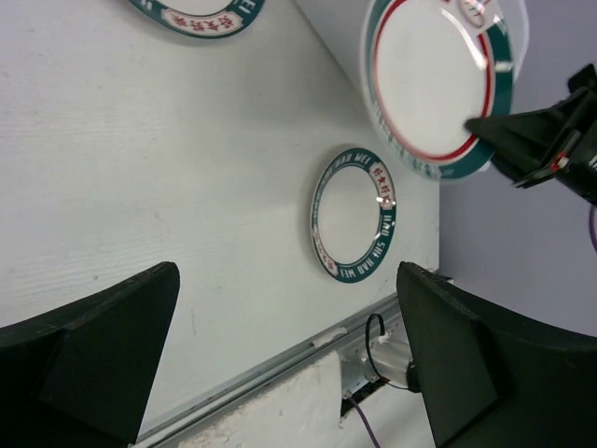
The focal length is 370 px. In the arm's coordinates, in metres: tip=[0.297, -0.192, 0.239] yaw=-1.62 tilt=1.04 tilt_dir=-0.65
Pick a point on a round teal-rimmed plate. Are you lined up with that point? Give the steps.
Round teal-rimmed plate: at (478, 21)
Spot straight below the gripper: (107, 230)
Offset right in the image ≈ 0.292 m
Offset up in the image ≈ 0.203 m
Image right, in the arm's axes = (cos(yaw), sin(yaw)) = (cos(-1.62), sin(-1.62)) = (-0.049, -0.999)
Image up, in the arm's axes = (-sin(yaw), cos(yaw)) = (0.999, -0.049)
Move = offset right * image right + offset up * image up = 0.292 * (-0.049, -0.999) + 0.203 * (0.999, -0.049) = (0.188, -0.302) m
New position = tip + move = (0.297, -0.192) + (0.188, -0.302) = (0.485, -0.494) m
Distance to move = sqrt(0.188^2 + (-0.302)^2) = 0.356 m
Lined up (within 0.02 m)? 0.356 >= 0.02, so no
